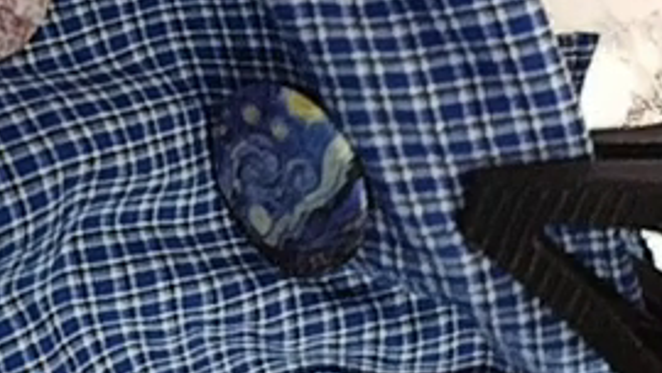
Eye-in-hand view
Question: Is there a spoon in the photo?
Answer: No, there isn't.

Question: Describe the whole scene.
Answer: A blue and white checked cloth is spread across most of the view, with an oval swirl-patterned item resting on it. Dark gripper parts reach in from the right, and small areas of a pale patterned surface show at the corners.

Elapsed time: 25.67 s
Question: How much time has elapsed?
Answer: 25.67 s

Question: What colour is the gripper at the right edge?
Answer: The gripper is black.

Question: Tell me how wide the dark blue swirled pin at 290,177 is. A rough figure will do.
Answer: 46 mm.

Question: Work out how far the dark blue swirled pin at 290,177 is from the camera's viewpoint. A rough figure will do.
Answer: 183 mm.

